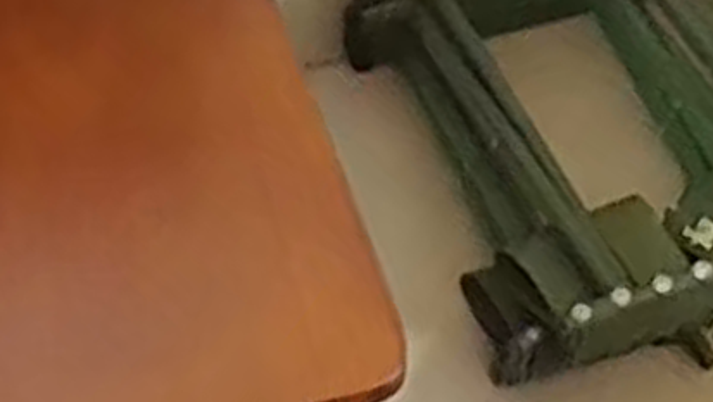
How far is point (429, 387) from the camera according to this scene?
1.03 meters

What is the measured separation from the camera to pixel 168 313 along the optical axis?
21.18 inches

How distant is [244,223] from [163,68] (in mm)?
121

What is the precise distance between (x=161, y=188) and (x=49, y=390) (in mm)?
114

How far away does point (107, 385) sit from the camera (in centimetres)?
52.0

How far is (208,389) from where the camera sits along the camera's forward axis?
51.1cm

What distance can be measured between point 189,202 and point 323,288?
0.281ft

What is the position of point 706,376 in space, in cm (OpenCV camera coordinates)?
(27.7, 14.0, 101.5)

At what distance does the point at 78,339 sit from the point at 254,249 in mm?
87

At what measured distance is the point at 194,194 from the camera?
1.899 ft

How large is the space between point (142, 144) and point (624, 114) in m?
0.65

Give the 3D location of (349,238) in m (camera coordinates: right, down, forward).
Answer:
(-0.004, 0.017, 0.554)

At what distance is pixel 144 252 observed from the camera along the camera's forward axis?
1.839 ft

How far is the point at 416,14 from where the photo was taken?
1.08 m

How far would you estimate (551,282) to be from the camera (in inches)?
37.50

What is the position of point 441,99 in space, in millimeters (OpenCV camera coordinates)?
(73, -89, 1091)

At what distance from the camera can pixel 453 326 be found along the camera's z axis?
42.04 inches

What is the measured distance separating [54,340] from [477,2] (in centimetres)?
70.6
